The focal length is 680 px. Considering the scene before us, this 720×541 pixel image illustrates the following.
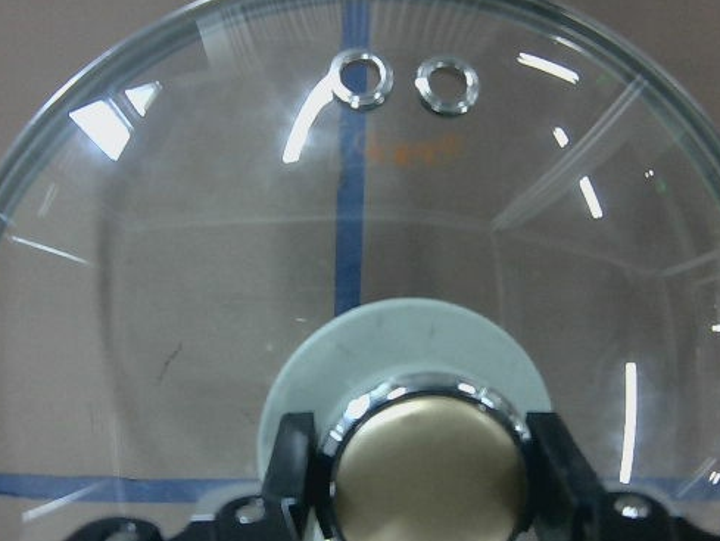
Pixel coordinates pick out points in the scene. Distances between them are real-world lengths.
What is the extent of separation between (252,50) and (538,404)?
6.02 inches

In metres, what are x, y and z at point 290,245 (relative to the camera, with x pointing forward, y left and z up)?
(0.253, 0.026, 0.009)

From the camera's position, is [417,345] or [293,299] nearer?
[417,345]

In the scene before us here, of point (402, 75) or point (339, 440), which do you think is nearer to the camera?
point (339, 440)

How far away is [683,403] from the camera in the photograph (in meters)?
0.251

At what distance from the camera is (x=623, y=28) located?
24.9 centimetres

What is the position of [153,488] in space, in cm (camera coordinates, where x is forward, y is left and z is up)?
(24.9, 7.6, -8.0)

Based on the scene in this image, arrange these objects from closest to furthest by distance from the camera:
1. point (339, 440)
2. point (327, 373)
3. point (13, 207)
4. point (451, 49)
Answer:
point (339, 440) → point (327, 373) → point (13, 207) → point (451, 49)

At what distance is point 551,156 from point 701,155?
0.057 m

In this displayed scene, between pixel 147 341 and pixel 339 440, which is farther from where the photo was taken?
pixel 147 341

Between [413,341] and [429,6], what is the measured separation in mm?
112

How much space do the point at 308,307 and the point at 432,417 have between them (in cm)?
12.5

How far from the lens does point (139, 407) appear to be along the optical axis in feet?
0.820

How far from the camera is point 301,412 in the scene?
6.10 inches

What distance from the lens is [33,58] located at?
0.778 feet

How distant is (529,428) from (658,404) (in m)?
0.137

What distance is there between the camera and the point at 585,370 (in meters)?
0.256

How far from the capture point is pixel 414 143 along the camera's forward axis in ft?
0.820

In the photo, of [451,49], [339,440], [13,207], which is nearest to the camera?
[339,440]

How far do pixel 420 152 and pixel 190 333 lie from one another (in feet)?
0.352

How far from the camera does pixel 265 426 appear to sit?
156mm

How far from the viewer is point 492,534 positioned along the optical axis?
13.3 cm

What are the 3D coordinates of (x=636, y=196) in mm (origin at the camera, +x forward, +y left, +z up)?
(247, -100, 27)
